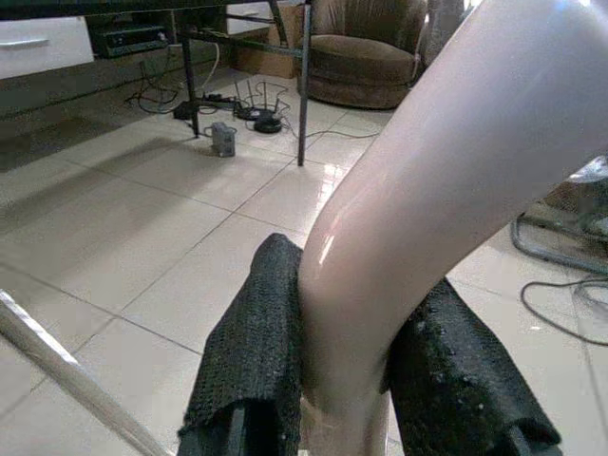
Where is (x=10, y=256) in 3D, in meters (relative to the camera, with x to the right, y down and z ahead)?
(-0.745, 0.085, 0.970)

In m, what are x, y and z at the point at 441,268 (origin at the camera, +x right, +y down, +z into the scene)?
(0.022, 0.007, 0.061)

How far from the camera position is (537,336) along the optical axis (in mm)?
866

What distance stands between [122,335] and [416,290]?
0.874 m

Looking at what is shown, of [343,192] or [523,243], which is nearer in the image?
[343,192]

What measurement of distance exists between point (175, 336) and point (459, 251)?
0.840 metres

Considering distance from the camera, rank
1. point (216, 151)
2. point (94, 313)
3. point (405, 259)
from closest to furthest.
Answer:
point (405, 259)
point (94, 313)
point (216, 151)

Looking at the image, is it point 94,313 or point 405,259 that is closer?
point 405,259

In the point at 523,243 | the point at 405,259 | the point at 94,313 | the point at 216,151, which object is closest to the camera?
the point at 405,259

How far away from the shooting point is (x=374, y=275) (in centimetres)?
6.0

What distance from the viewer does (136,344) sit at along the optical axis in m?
0.789

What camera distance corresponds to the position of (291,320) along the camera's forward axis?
2.43 inches

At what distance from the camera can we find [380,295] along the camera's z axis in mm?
61

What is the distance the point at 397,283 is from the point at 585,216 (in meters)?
1.327

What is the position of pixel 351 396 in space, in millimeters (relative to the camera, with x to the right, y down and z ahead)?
(9, 34, 75)

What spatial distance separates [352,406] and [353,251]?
0.116 ft

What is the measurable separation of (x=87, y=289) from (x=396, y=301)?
1.000 meters

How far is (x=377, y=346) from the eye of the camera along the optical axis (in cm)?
6.7

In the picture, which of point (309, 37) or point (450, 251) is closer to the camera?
point (450, 251)

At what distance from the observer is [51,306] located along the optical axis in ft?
2.795

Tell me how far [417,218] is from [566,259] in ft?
4.157

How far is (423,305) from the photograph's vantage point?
6.5 cm

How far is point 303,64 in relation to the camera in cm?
128.4
